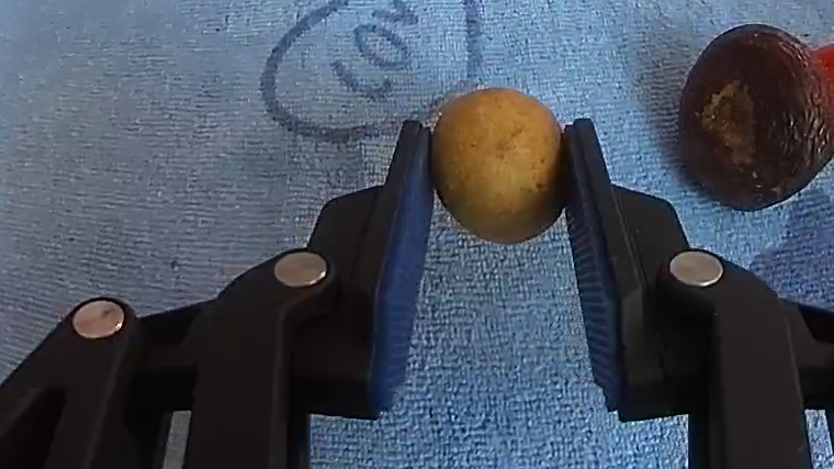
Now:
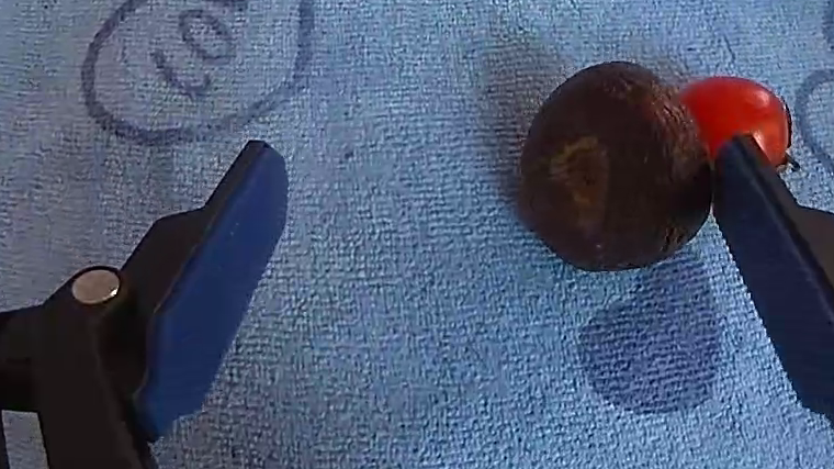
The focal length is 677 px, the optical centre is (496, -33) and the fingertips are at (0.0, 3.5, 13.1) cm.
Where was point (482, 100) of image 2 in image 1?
[637, 86]
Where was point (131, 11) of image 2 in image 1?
[306, 29]
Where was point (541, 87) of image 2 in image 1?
[686, 72]
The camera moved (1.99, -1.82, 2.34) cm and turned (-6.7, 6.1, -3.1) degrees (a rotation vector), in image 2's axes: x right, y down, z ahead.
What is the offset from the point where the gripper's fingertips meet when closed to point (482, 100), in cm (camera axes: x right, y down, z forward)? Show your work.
In image 1: (637, 86)
Lens distortion: small
With the camera's turn undone = (637, 86) rotated by (6.7, -6.1, 3.1) degrees = (557, 10)
Shift in y = 10 - 100 = -90 px
Pixels from centre = 10 - (-33) = 43 px
Depth = (focal length * move down - pixels from centre * move ahead) / shift = (677 * (-1.82) - 43 * 2.34) / (-90) = (-1232.14 - 100.62) / (-90) = -1332.76 / (-90) = 14.8 cm
Right of the camera = (x - centre x) * depth / focal length = (482 - 496) * 14.8 / 677 = -0.3 cm
Down from the camera = (y - centre y) * depth / focal length = (100 - (-33)) * 14.8 / 677 = 2.9 cm
From the fingertips = (right, down, depth) - fingertips = (-0.3, 2.9, 14.8) - (0.0, 3.5, 13.1) = (-0.3, -0.6, 1.7) cm
Between the fingers? no
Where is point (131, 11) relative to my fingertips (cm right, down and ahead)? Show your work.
In image 1: (306, 29)
Lens distortion: too large to triangulate
Depth by eye: about 15.1 cm
Right of the camera: about -9.1 cm
Down from the camera: about 1.1 cm
From the fingertips = (right, down, depth) - fingertips = (-9.1, 1.1, 15.1) - (0.0, 3.5, 13.1) = (-9.1, -2.4, 2.0) cm
Between the fingers? no
